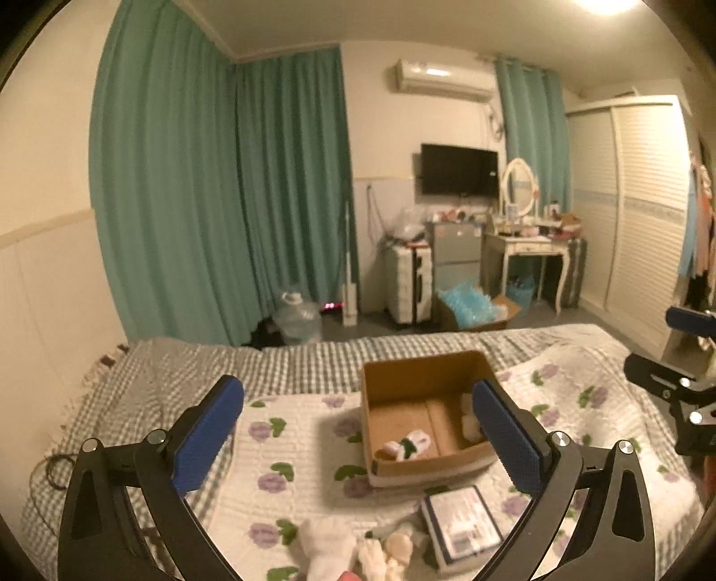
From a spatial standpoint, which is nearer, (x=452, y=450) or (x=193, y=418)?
(x=193, y=418)

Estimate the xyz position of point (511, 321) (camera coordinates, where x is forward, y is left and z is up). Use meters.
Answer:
(2.001, -1.279, -0.170)

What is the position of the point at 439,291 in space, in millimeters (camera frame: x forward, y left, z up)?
(1919, -600, 66)

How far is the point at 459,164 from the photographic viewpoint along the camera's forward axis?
6.416 feet

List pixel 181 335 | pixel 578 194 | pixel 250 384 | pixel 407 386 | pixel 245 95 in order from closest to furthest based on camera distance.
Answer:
pixel 407 386, pixel 250 384, pixel 181 335, pixel 245 95, pixel 578 194

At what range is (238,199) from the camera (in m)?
1.942

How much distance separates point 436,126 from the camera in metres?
1.886

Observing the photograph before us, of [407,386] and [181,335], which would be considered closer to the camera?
[407,386]

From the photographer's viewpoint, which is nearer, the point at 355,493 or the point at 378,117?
the point at 355,493

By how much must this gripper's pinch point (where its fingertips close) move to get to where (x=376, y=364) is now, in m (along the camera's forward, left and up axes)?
(0.307, -0.034, -0.069)

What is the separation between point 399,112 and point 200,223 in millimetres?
1722

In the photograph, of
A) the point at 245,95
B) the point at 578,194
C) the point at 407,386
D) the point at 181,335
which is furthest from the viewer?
the point at 578,194

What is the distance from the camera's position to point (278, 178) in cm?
203.6

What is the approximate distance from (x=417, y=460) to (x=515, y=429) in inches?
10.34

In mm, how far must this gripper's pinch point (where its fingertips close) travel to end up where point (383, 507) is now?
323

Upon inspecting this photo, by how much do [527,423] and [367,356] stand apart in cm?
58.0

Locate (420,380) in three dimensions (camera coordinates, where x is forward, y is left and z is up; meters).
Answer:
(0.468, -0.116, -0.142)

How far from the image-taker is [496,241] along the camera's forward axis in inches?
77.70

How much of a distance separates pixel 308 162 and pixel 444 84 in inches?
51.78

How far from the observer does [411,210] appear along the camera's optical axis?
2.062m

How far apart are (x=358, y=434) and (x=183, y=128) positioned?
1.610 m

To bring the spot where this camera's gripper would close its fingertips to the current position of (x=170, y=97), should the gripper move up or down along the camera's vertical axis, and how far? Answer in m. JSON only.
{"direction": "up", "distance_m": 1.059}

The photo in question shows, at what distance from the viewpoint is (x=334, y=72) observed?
1.712 meters

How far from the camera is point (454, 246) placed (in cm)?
188.5

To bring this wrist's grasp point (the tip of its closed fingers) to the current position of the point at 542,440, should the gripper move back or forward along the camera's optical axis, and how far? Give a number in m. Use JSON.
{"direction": "back", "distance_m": 0.071}

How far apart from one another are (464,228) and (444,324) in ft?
2.349

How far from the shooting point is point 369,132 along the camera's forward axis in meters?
1.917
